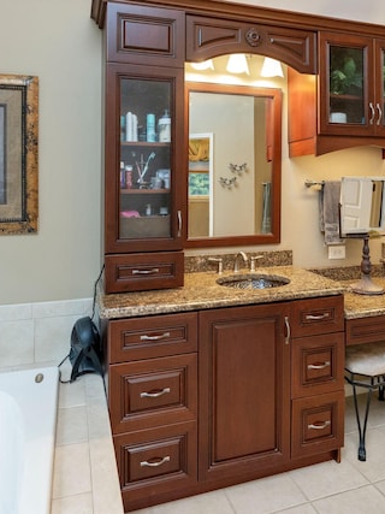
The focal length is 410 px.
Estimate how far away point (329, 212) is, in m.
2.589
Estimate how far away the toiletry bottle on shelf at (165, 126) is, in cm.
196.8
